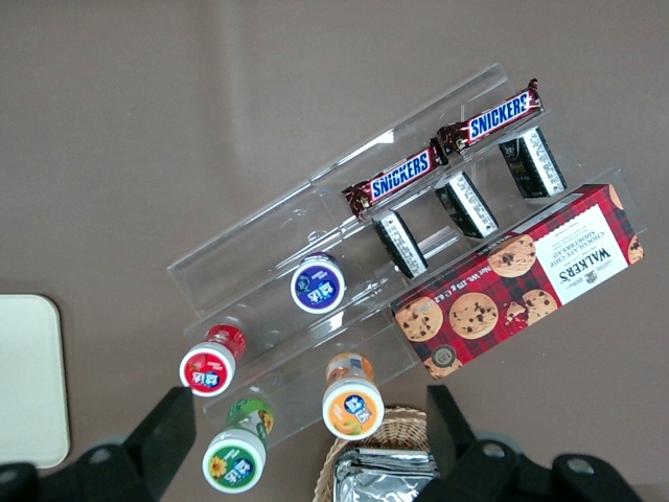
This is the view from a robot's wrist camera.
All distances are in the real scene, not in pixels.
The distance separating the spot at pixel <496, 294> and the spot at pixel <129, 166> is roughly forty-nine centimetres.
The distance from the spot at pixel <278, 185> to the spot at pixel <132, 179> is twenty centimetres.
Weighing the spot at pixel <269, 146> against the spot at pixel <550, 238> for camera distance, the nearer is the spot at pixel <550, 238>.
The spot at pixel <132, 179> is at a depth of fifty-six centimetres.
